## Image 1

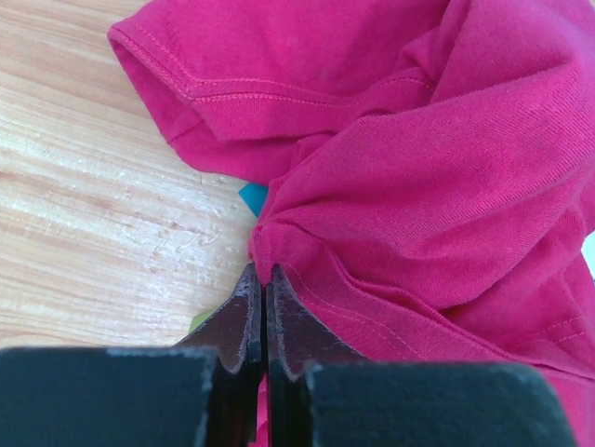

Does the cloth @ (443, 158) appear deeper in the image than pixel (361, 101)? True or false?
False
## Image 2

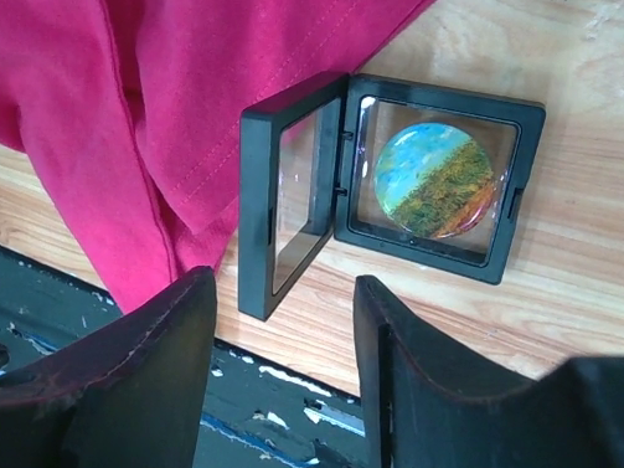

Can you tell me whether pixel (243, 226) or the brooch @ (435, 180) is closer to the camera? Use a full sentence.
For pixel (243, 226) versus the brooch @ (435, 180), closer to the camera is pixel (243, 226).
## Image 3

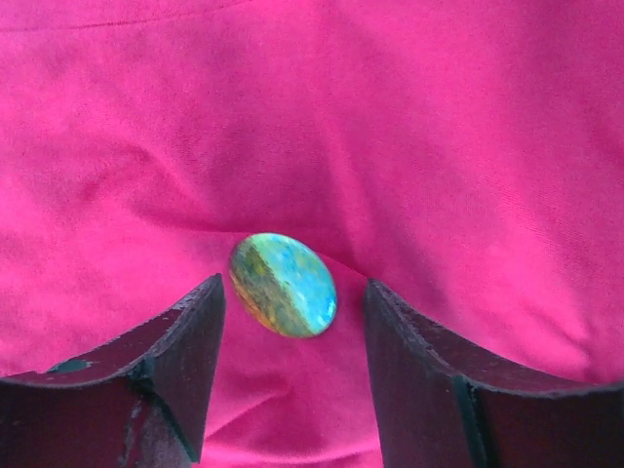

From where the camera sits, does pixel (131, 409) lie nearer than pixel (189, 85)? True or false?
True
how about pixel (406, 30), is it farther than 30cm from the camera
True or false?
False
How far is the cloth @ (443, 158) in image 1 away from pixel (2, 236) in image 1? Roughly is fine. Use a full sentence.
The distance of the cloth @ (443, 158) in image 1 from pixel (2, 236) in image 1 is about 21cm.
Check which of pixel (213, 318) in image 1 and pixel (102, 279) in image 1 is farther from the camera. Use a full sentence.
Comparing pixel (102, 279) in image 1 and pixel (213, 318) in image 1, the more distant object is pixel (102, 279) in image 1.
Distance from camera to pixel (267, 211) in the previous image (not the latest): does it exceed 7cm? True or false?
True
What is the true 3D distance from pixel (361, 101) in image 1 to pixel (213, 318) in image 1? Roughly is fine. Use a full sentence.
The direct distance between pixel (361, 101) in image 1 and pixel (213, 318) in image 1 works out to 12cm.
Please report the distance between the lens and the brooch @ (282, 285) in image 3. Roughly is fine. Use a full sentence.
Measured from the camera, the brooch @ (282, 285) in image 3 is 14cm away.
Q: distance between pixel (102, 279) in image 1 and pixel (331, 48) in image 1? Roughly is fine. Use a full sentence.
The Euclidean distance from pixel (102, 279) in image 1 to pixel (331, 48) in image 1 measures 16cm.
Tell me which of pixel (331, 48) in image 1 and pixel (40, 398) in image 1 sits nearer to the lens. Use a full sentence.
Of the two, pixel (331, 48) in image 1 and pixel (40, 398) in image 1, the one nearest the camera is pixel (40, 398) in image 1.
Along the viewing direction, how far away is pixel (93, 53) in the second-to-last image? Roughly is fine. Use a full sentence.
Relative to the camera, pixel (93, 53) in the second-to-last image sits at a depth of 21cm.
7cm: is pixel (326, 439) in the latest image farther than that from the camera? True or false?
True
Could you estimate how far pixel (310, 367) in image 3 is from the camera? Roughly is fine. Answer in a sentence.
The distance from the camera to pixel (310, 367) in image 3 comes out to 16cm.
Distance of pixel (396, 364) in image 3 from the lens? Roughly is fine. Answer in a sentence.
The distance from the camera to pixel (396, 364) in image 3 comes out to 10cm.
